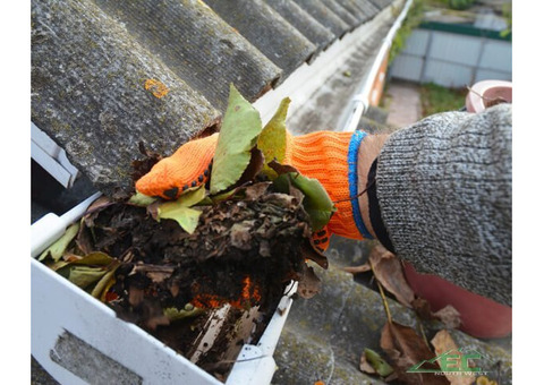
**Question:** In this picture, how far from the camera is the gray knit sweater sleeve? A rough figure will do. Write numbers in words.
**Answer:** Forty-six centimetres

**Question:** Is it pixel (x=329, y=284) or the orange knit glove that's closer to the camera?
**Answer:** The orange knit glove

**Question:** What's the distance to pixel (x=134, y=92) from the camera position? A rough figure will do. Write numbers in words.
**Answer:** Fifty-five centimetres

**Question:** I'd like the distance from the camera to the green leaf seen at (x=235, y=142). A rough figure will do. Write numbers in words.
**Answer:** Fifty centimetres

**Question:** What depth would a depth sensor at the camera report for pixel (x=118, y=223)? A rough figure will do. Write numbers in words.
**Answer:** Fifty centimetres

